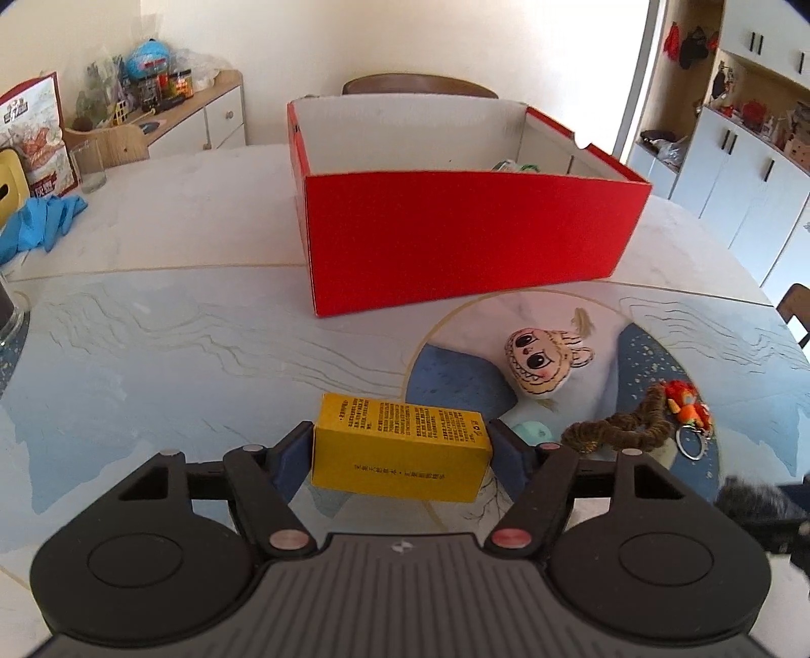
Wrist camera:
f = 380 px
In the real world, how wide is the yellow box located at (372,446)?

The yellow box located at (372,446): about 36 millimeters.

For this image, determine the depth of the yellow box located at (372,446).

Close to 126 millimeters.

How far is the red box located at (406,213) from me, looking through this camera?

Looks like 215 millimeters.

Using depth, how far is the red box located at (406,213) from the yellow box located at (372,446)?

roughly 142 millimeters

